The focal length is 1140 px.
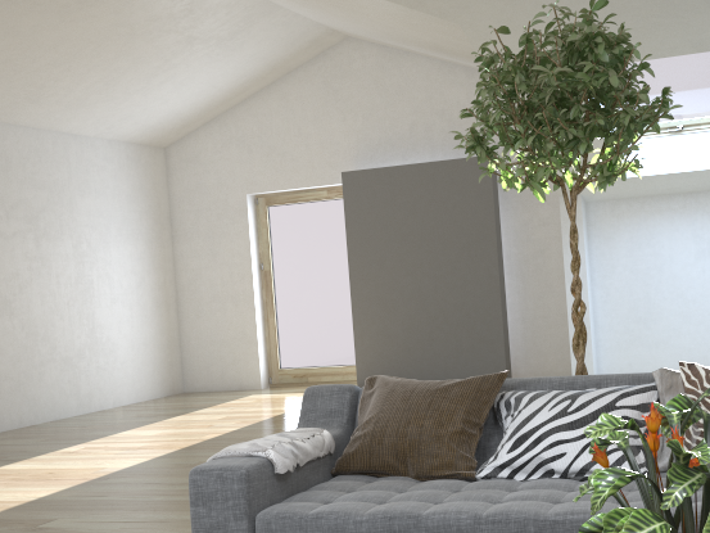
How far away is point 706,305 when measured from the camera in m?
9.89

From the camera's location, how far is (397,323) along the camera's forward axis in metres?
11.6

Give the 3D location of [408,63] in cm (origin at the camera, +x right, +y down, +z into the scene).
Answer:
(56, -210, 1186)

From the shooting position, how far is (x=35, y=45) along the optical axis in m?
9.38

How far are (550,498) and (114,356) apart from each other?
9168 millimetres

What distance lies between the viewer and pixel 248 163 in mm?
12608

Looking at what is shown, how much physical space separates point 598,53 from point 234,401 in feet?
26.4

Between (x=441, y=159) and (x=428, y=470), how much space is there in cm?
832

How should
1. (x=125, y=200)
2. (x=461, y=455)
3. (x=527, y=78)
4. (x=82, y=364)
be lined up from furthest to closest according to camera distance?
(x=125, y=200), (x=82, y=364), (x=527, y=78), (x=461, y=455)

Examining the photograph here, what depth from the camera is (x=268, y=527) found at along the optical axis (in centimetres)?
329

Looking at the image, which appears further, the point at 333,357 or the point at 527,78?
the point at 333,357

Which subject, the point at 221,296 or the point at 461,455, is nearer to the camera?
the point at 461,455

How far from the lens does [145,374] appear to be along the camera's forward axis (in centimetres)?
1229

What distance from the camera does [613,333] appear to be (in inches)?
402

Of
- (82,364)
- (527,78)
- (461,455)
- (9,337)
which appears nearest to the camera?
(461,455)

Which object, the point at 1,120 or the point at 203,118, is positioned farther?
the point at 203,118

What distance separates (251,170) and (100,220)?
1766 mm

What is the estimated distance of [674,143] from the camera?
9.61m

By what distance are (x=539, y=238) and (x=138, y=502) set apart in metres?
6.31

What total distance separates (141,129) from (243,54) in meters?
1.52

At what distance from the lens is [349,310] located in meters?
12.4

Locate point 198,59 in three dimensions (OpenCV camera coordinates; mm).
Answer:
(-1492, -1972, 11031)

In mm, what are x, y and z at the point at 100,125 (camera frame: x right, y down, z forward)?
(-2538, -1408, 11572)
